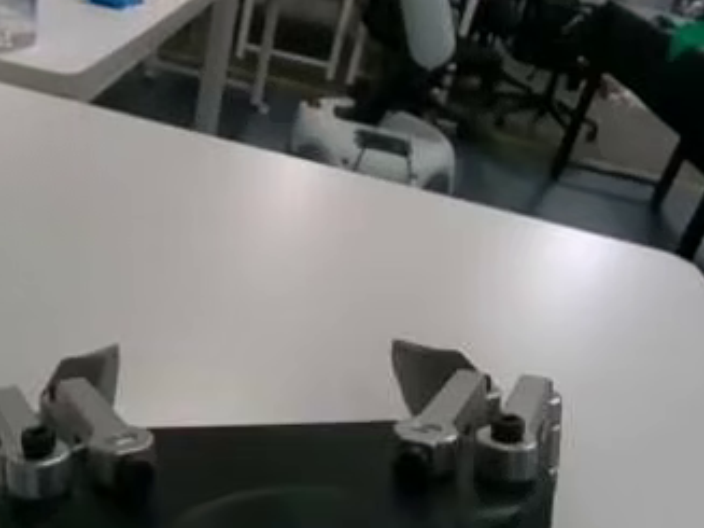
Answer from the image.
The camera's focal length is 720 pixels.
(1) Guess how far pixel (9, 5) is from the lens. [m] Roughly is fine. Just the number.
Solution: 0.7
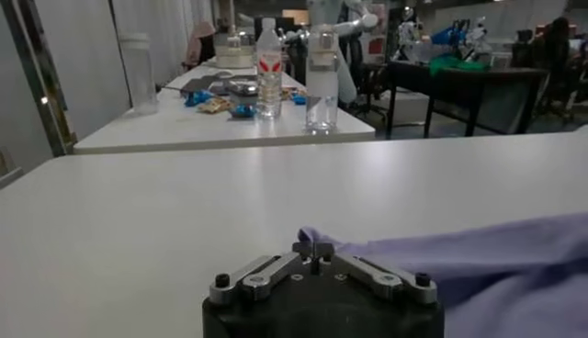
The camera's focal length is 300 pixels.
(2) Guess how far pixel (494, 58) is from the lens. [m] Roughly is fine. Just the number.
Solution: 5.9
